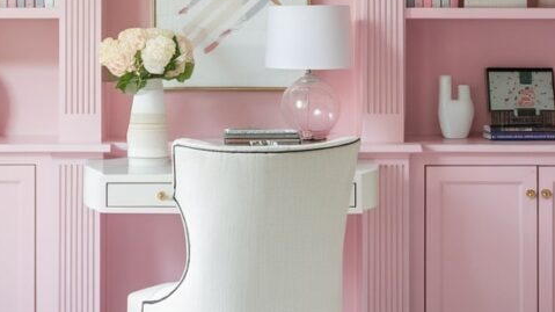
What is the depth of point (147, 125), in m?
3.361
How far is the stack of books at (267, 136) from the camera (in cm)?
338.3
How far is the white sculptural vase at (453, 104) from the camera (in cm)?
366.6
